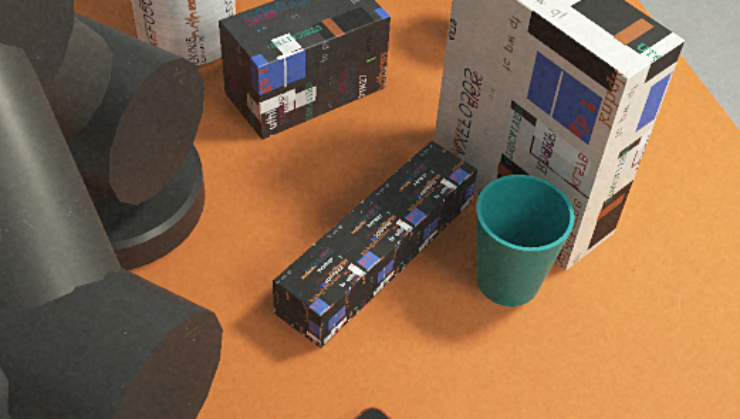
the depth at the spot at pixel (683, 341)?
Maybe 752mm.
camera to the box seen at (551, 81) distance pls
Approximately 689mm.
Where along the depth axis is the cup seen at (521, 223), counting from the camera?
Close to 768mm.
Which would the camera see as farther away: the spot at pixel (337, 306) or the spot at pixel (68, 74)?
The spot at pixel (337, 306) is the more distant one.
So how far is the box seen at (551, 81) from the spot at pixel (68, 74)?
Approximately 313mm.
